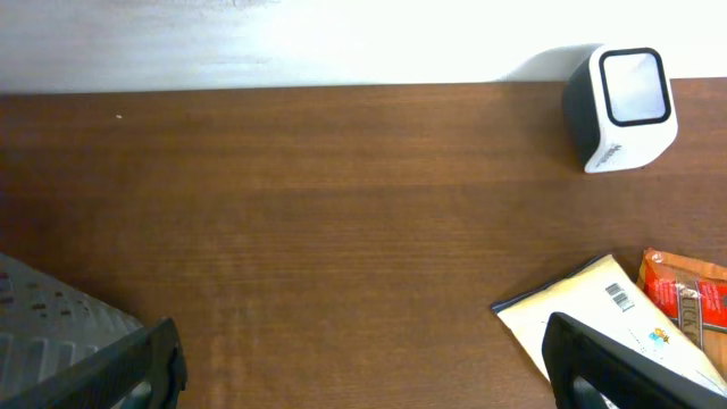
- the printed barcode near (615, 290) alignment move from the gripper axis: right 23.9 cm; down 15.5 cm
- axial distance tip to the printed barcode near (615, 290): 20.9 cm
